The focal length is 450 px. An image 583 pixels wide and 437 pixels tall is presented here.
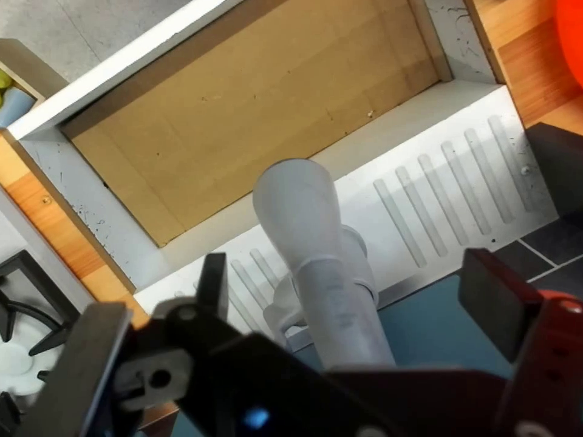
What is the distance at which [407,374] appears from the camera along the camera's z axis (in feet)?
0.318

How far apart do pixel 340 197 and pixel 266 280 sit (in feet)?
0.304

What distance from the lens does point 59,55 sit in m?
0.818

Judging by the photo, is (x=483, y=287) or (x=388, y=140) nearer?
(x=483, y=287)

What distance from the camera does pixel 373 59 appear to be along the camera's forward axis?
411 millimetres

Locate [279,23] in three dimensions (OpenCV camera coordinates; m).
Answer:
(-0.011, -0.170, 0.390)

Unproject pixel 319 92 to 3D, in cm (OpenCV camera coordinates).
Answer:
(2.6, -11.8, 41.9)

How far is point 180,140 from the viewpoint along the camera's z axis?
42.0 centimetres

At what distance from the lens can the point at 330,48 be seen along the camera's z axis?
0.404 metres

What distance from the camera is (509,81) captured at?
32.3 cm

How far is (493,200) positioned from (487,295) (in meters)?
0.228

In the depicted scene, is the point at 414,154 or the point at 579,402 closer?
the point at 579,402

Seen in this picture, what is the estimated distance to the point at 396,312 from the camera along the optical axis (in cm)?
30.4

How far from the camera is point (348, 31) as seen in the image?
399mm

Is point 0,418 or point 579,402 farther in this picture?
point 0,418

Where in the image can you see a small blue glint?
(256, 418)

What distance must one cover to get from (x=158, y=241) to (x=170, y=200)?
0.047 meters

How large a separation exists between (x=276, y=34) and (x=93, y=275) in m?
0.260
